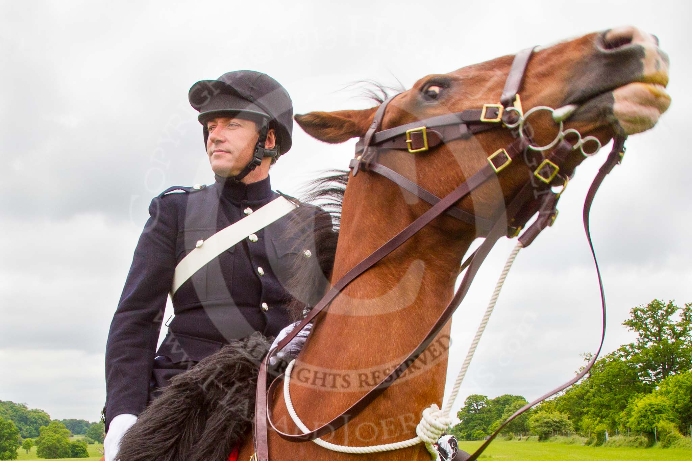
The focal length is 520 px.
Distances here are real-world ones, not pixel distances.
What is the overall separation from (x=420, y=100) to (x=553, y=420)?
49.5m

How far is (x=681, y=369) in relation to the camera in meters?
54.3

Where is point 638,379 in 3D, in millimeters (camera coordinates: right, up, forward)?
(32115, -16364, 57219)

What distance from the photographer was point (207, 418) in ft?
9.36

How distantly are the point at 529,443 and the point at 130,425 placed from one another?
55.5 metres

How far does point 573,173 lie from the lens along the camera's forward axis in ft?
7.82

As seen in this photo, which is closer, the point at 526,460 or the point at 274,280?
the point at 274,280

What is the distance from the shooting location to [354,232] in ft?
8.66

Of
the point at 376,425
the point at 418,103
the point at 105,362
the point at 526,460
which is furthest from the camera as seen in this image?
the point at 526,460

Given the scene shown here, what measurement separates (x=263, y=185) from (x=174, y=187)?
68 centimetres

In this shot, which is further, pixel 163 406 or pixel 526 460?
pixel 526 460

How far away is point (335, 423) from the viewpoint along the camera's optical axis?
2242mm

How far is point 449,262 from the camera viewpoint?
2461 mm

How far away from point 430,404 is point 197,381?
1365 mm

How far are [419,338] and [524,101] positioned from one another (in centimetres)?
115

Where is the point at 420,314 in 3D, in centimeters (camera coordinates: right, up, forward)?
(34, -38, 235)

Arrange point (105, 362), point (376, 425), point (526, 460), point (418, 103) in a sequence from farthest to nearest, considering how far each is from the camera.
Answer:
1. point (526, 460)
2. point (105, 362)
3. point (418, 103)
4. point (376, 425)

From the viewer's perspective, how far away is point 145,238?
3.58 metres

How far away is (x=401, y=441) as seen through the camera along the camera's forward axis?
7.19 feet

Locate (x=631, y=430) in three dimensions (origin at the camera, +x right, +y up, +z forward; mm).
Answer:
(27415, -19228, 50000)

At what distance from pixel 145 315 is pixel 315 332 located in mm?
1368

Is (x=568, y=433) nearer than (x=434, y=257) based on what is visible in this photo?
No

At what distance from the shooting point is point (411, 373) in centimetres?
223
